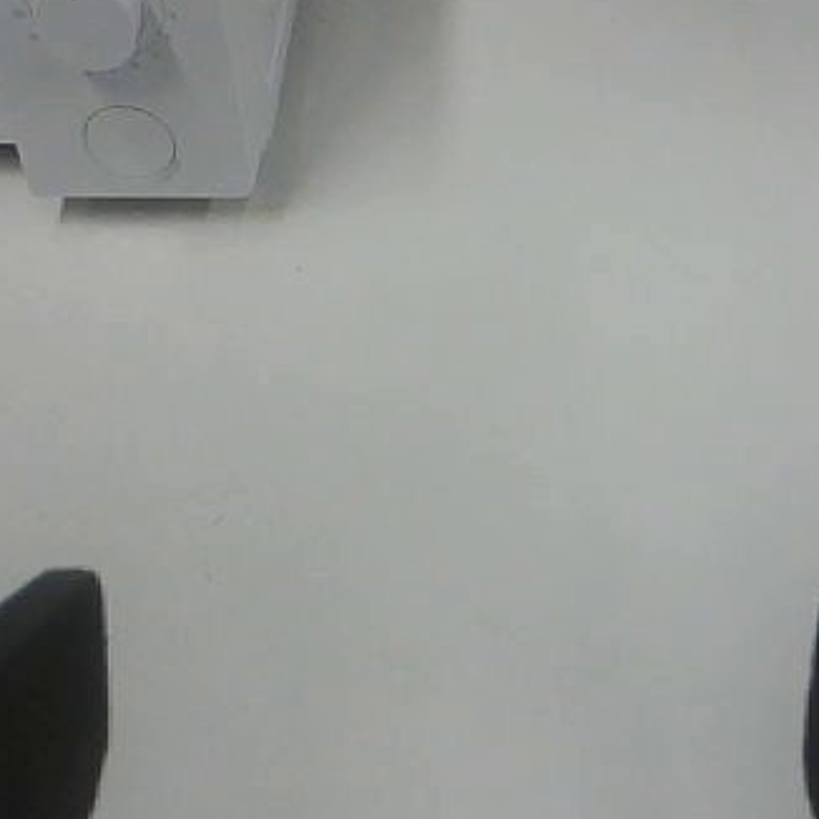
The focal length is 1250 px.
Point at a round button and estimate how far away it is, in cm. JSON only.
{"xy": [126, 139], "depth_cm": 49.6}
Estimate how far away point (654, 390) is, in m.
0.458
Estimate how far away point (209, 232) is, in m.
0.521
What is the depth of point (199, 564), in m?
0.406
